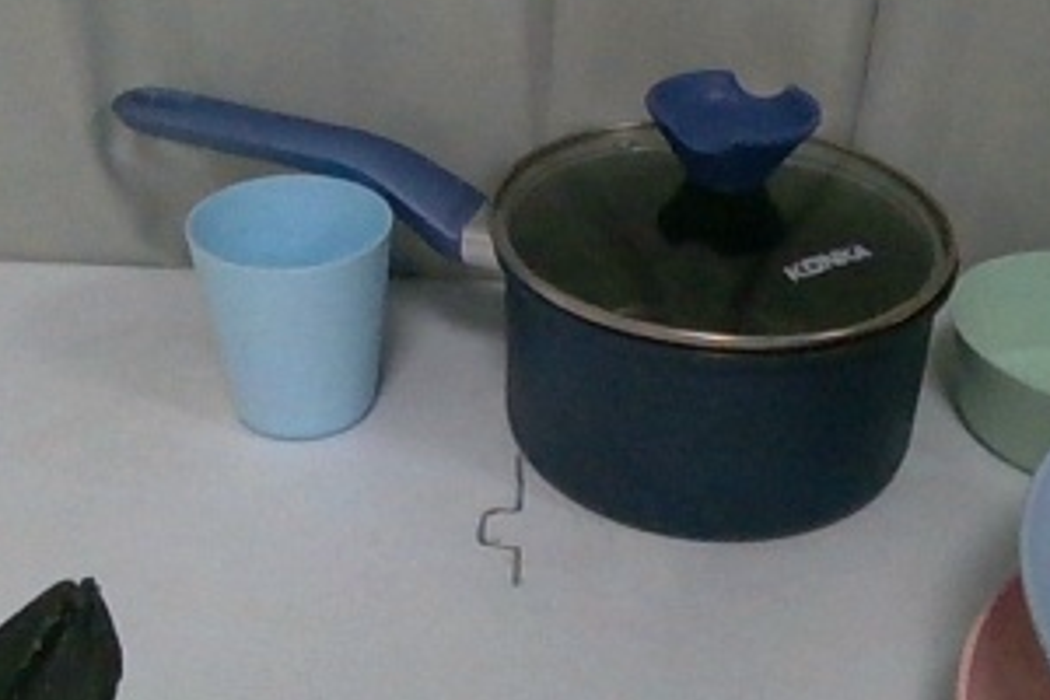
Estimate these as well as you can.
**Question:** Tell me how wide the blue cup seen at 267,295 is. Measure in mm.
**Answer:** 64 mm.

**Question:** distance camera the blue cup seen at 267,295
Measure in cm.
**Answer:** 50.5 cm.

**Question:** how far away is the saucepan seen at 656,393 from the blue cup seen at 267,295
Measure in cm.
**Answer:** 14.5 cm.

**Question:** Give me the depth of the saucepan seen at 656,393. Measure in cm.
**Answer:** 47.3 cm.

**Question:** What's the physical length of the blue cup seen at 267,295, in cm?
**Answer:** 10.4 cm.

